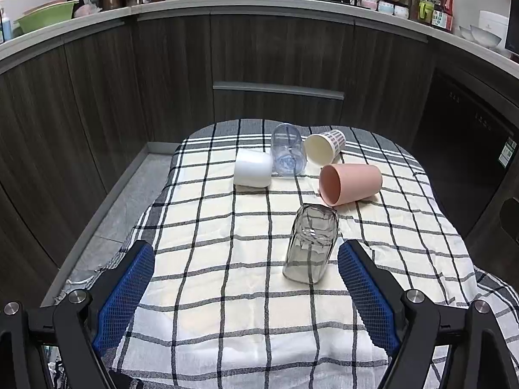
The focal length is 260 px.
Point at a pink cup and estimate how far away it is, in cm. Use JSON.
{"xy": [345, 184], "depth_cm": 40.6}
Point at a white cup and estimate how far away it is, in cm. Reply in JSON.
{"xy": [252, 166], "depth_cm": 44.6}
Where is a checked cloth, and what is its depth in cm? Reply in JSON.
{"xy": [219, 320], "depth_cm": 28.1}
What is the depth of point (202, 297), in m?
0.306
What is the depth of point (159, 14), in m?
0.923
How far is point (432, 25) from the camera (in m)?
0.813
